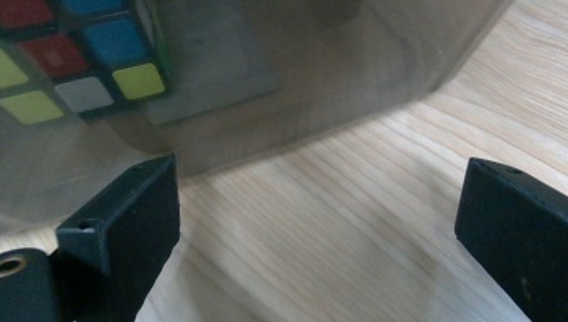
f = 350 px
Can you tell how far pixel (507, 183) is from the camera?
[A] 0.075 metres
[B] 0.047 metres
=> [A]
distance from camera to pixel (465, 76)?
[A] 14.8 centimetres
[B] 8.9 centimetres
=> [A]
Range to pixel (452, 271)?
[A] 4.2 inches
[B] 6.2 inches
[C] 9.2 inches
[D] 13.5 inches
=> [A]
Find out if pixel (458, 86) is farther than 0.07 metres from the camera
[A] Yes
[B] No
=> [A]
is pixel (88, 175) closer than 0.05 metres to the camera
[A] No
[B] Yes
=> [A]
